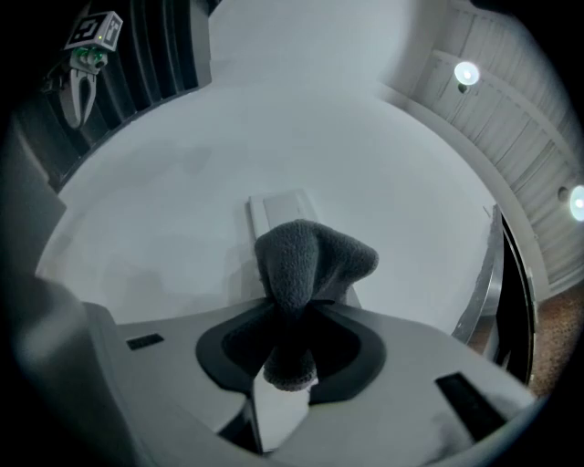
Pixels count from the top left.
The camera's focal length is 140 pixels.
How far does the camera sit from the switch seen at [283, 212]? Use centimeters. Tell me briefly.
Looks like 17.7 centimetres.

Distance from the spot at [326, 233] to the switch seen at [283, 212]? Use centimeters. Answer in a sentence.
My estimate is 8.2 centimetres.

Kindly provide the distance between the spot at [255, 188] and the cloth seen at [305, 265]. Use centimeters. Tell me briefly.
Estimated: 15.0 centimetres.

